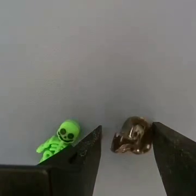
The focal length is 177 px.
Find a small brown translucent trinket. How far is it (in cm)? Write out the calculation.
Position in the image: (133, 138)
Edge pixels: (131, 152), (133, 116)
Size in the image = sqrt((133 - 131)^2 + (152 - 116)^2) = 36 px
Physical size: about 2.0 cm
Depth = focal length * physical size / size in the image = 177 * 2.0 / 36 = 9.8 cm
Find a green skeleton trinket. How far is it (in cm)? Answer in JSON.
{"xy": [60, 141], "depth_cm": 9.7}
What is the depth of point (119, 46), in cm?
10.4
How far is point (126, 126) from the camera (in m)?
0.100
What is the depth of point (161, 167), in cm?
8.8
